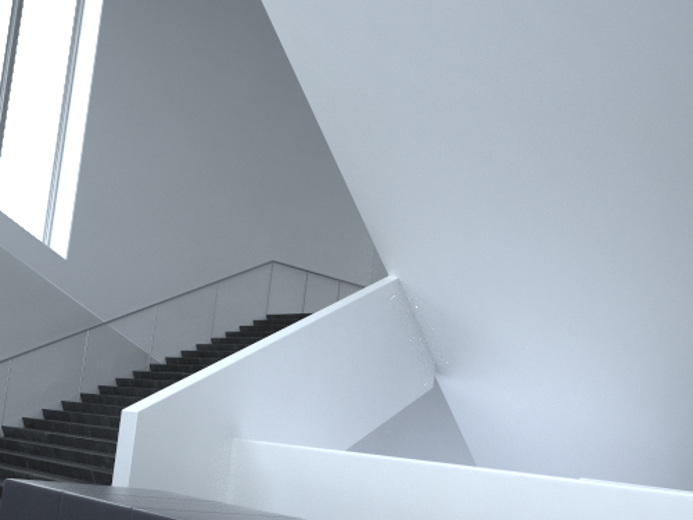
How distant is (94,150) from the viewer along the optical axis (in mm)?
21328

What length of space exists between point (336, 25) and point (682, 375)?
5.66 m

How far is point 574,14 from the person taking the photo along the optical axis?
35.8 feet

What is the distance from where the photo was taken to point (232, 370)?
1468 cm

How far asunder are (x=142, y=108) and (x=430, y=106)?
943 cm

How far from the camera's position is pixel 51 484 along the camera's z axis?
33.2 ft

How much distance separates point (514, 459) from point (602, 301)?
651 cm

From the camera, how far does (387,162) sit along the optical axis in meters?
15.9

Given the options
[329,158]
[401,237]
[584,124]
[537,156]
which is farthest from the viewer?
[329,158]

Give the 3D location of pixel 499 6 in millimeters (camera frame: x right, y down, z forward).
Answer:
(1449, -2395, 11685)

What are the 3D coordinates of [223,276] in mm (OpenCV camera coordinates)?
(-2374, 326, 23864)

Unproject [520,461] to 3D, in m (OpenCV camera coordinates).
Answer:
(2.83, 3.27, 19.85)

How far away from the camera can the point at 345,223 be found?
26927 millimetres

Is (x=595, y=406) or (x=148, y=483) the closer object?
(x=148, y=483)

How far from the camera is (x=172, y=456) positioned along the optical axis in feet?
45.0

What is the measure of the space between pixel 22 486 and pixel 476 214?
22.9 ft

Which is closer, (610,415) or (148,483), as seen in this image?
(148,483)

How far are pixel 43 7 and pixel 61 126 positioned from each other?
6.66ft

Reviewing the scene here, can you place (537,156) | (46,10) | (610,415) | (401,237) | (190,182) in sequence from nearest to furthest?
(537,156) < (610,415) < (401,237) < (46,10) < (190,182)

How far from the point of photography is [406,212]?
16515 mm

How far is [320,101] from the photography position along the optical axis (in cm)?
1616

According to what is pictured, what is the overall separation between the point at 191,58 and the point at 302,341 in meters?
8.92

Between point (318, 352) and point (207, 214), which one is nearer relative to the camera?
point (318, 352)
